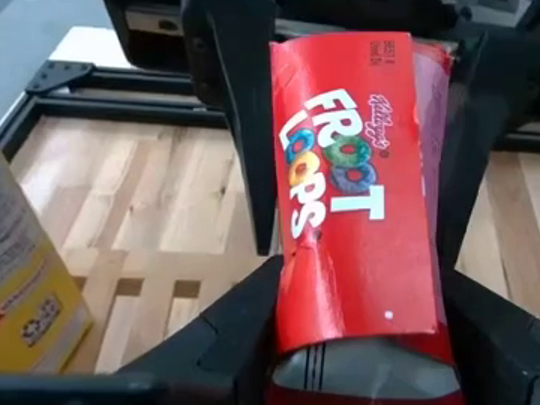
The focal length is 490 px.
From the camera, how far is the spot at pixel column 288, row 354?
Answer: About 0.077 meters from the camera.
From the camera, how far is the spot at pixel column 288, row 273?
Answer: About 0.082 meters from the camera.
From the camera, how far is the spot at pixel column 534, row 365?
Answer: About 0.059 meters from the camera.
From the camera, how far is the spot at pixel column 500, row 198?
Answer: About 0.470 meters from the camera.
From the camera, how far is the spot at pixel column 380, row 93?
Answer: About 0.088 meters from the camera.
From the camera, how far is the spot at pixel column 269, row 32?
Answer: About 0.147 meters from the camera.
